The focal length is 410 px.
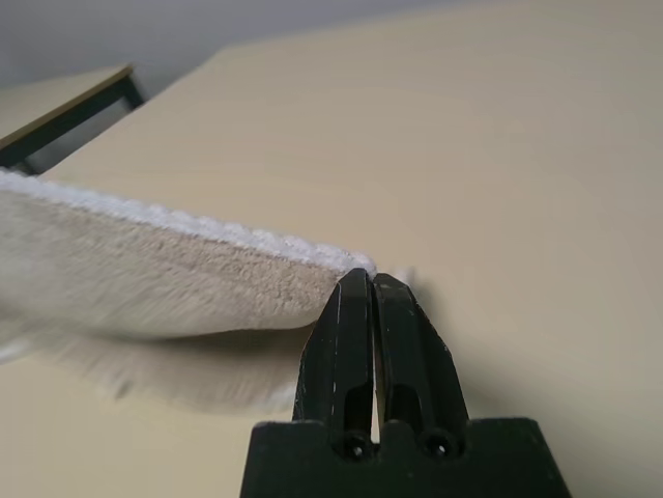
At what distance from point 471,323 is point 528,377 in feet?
0.148

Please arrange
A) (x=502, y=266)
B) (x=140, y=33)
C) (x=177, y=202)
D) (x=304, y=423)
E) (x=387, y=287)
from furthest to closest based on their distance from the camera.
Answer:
(x=140, y=33) > (x=177, y=202) > (x=502, y=266) > (x=387, y=287) > (x=304, y=423)

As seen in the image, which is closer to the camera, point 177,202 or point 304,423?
point 304,423

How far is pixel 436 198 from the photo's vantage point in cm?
35.1

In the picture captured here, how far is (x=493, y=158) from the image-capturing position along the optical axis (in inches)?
14.82

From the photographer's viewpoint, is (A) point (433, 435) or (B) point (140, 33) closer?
(A) point (433, 435)

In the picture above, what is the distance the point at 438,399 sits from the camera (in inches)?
3.05

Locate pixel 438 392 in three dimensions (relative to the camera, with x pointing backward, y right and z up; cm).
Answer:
(-7.9, 2.2, -2.9)

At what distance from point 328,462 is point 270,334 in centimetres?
17.9

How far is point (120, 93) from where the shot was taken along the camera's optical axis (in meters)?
1.296

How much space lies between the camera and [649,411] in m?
0.190

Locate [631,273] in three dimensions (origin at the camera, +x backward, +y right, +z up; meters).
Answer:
(-0.249, 0.190, -0.017)

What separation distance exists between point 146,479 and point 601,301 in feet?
0.911

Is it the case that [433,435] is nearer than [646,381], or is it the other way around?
[433,435]

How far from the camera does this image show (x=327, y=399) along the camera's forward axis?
79mm

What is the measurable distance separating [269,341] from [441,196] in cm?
20.3

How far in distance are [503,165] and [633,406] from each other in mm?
227

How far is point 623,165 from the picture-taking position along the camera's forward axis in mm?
324

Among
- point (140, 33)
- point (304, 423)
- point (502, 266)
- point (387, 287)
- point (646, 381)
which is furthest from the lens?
point (140, 33)

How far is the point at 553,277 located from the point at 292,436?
0.249m

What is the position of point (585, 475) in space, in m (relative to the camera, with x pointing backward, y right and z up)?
(-0.178, 0.116, -0.102)

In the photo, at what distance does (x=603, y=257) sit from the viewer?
0.263 metres

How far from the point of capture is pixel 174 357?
237mm
